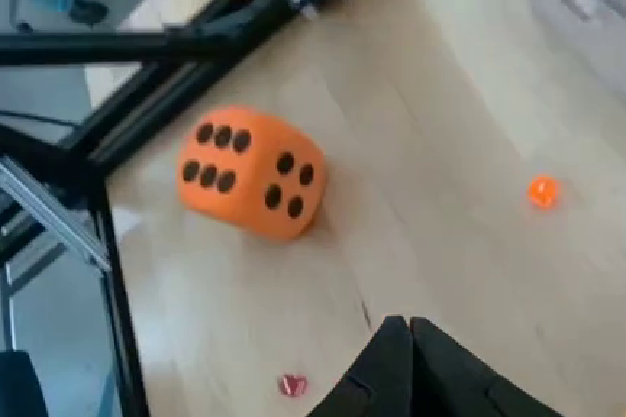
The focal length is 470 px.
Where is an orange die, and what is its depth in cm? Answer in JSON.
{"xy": [251, 178], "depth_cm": 31.1}
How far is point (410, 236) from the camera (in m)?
0.333
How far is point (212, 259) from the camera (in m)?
0.418
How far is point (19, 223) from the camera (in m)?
0.554
